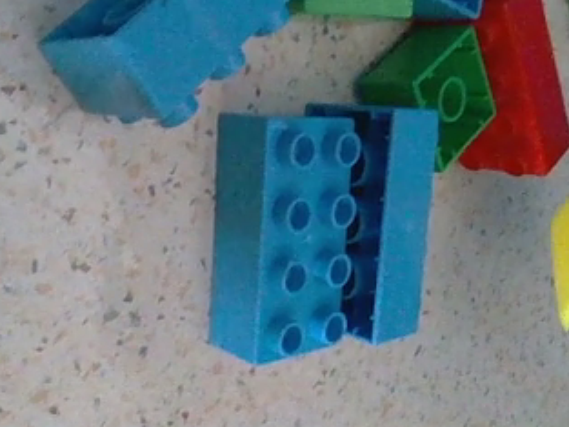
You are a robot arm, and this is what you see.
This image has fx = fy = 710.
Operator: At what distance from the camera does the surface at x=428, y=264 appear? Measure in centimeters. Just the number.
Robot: 26.1
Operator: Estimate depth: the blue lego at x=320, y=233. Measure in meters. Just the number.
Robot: 0.187
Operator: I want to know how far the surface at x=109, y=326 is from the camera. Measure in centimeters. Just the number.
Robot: 17.0
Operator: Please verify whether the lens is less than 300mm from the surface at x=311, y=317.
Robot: Yes.
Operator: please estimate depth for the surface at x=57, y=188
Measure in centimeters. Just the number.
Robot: 15.5
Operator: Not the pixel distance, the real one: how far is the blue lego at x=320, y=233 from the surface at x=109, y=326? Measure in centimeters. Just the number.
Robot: 5.9
